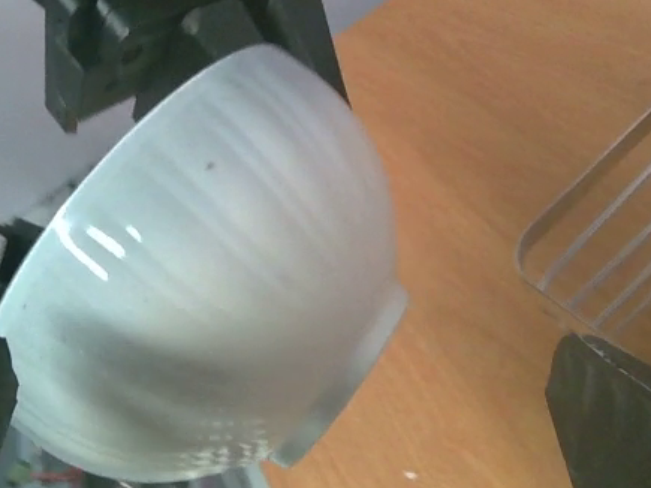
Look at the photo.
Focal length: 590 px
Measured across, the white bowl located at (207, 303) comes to 9.9 cm.
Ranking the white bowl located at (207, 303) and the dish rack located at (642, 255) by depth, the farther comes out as the dish rack.
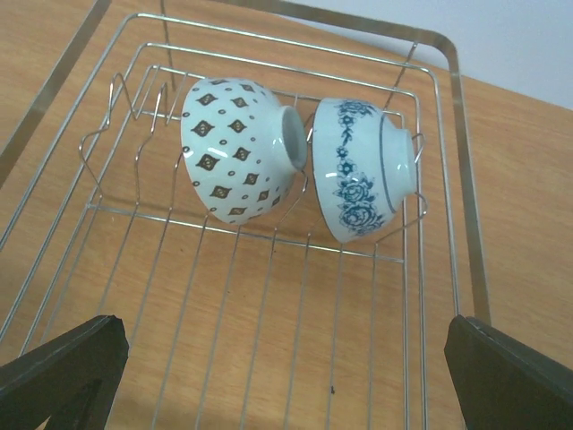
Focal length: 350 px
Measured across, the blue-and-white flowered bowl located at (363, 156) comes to 7.3 cm.
